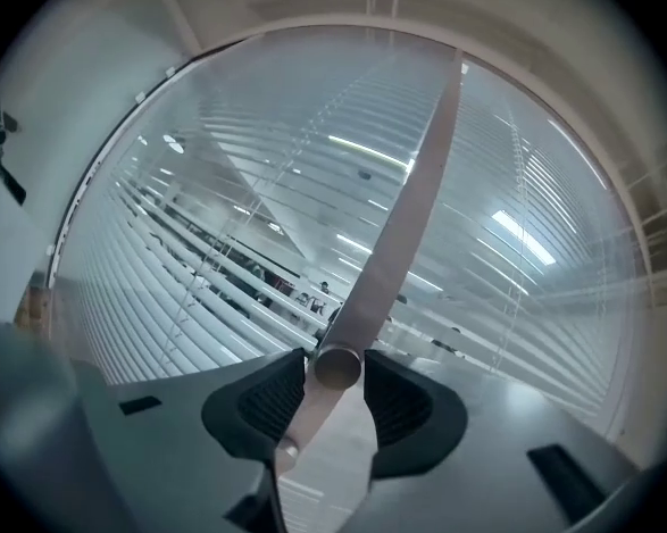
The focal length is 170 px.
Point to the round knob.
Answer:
(338, 367)

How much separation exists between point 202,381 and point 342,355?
0.08 meters

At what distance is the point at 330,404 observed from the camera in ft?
0.35

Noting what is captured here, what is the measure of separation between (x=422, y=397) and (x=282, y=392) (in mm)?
66

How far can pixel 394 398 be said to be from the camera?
6.8cm

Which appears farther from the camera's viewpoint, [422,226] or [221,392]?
[422,226]

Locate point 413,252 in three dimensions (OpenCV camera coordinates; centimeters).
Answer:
(6.1, -1.0, 12.4)

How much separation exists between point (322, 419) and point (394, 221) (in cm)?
16.3

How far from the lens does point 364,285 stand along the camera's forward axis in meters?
0.12

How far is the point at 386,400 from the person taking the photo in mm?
72

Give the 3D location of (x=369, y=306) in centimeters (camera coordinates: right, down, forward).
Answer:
(2.6, 2.8, 11.9)

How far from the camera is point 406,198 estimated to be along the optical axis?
0.451 feet

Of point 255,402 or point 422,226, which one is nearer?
point 255,402

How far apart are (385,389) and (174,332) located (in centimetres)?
20.5

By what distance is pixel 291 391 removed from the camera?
0.08 metres

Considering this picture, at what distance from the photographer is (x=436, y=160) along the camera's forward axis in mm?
145

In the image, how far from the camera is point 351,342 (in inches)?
4.82
